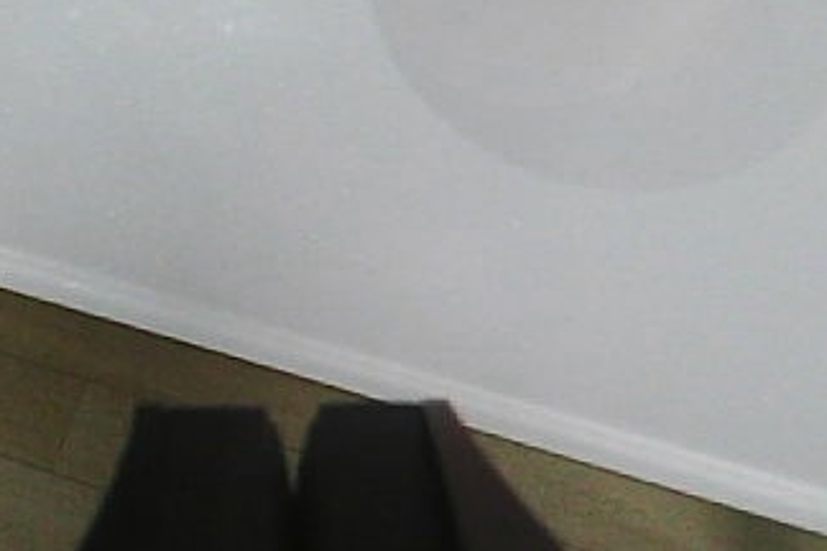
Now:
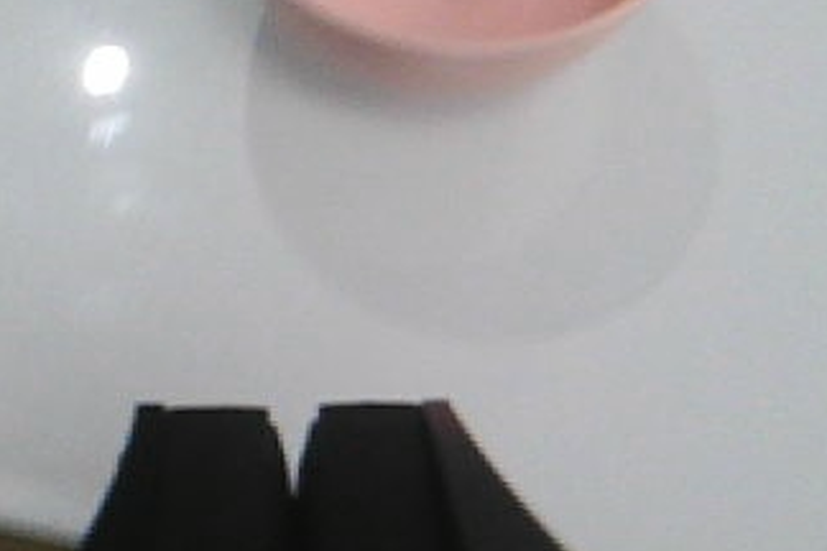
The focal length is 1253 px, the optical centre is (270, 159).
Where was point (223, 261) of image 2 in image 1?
[328, 103]
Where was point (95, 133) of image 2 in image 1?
out of view
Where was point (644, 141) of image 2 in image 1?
[774, 4]
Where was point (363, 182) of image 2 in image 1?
[476, 30]
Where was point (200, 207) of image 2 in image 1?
[308, 46]
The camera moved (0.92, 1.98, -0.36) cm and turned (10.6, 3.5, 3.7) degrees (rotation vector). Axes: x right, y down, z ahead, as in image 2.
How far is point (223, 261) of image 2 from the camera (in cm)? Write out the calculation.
Same point in image 1: (328, 103)
Lens distortion: small
With the camera's turn undone = (328, 103) rotated by (-10.6, -3.5, -3.7) degrees = (255, 335)
Disparity in y = 335 − 261 = 74 px
Pixels from centre = 335 − 159 = 176 px
Depth = (focal length × move down − pixels from centre × move ahead) ÷ disparity = (1253 × 1.98 − 176 × (-0.36)) ÷ 74 = (2480.94 − (-63.36)) ÷ 74 = 2544.3 ÷ 74 = 34.4 cm
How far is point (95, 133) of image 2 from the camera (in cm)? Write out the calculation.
Same point in image 1: out of view, so can't triangulate
Estimated depth ≈ 36.7 cm
